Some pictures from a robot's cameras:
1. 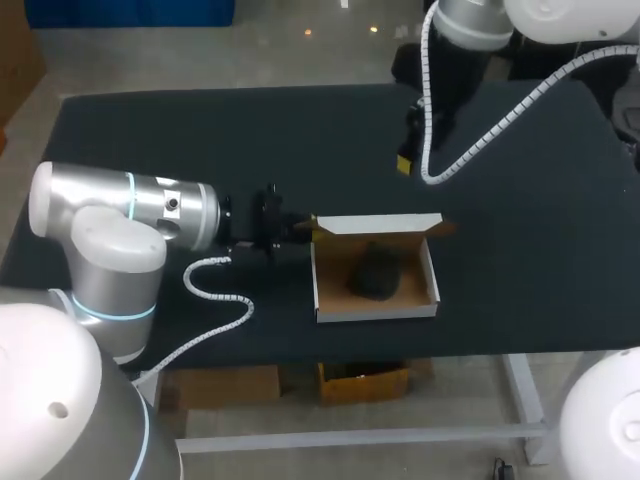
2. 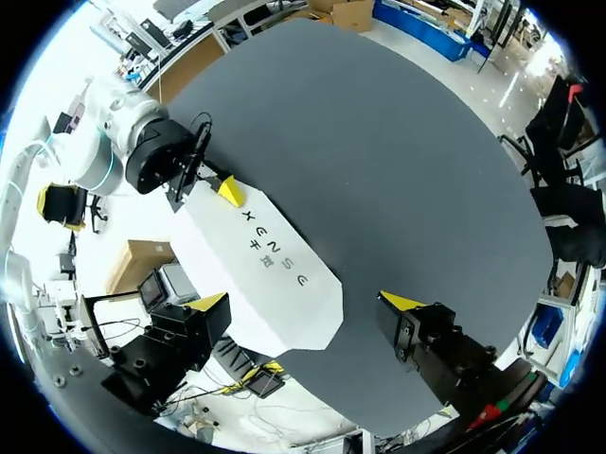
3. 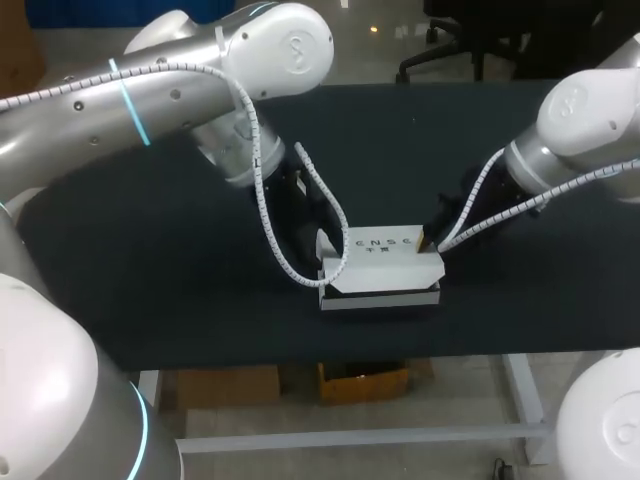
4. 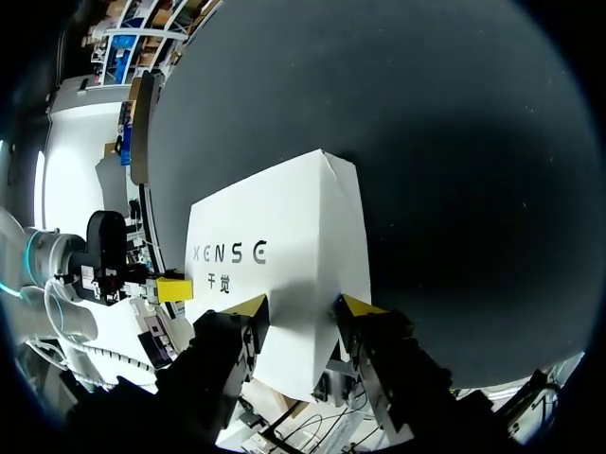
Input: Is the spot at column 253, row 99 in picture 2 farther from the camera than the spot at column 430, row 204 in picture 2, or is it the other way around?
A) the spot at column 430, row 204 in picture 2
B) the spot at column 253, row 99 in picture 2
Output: B
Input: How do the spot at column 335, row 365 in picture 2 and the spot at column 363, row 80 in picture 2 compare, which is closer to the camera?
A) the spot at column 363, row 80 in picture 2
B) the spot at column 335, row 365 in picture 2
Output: B
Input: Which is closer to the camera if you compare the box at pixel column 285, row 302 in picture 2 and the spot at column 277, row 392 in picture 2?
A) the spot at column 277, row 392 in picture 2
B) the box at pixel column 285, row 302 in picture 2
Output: B
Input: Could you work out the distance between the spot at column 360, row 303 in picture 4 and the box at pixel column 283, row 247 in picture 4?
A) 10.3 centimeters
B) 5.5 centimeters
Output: B
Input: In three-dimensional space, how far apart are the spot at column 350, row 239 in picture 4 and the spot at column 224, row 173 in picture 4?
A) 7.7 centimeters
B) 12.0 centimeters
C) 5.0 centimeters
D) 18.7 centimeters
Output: D
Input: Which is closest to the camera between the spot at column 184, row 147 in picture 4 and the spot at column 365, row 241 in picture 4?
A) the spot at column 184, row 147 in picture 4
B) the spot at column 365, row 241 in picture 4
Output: B
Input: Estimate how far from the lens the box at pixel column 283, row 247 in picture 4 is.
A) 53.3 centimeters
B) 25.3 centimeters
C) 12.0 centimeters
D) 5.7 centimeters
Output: C
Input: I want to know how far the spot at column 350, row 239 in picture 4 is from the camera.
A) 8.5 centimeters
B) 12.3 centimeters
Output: B
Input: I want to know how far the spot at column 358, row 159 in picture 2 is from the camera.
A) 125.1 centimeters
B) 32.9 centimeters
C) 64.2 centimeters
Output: B
